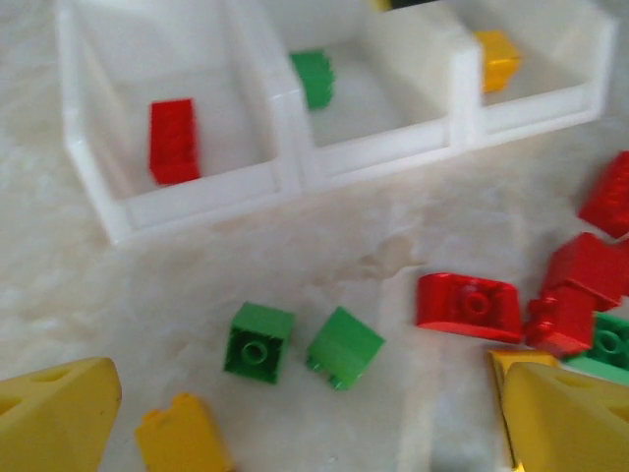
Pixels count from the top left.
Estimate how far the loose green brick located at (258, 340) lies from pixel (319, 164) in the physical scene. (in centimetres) That's roughly 11.3 cm.
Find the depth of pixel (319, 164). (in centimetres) Depth: 24.5 cm.
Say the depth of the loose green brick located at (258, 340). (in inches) 8.3 in, roughly.
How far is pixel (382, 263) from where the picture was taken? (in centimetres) That's 26.2 cm.
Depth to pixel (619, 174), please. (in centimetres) Estimated at 27.6 cm.
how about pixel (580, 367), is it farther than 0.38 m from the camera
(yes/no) No
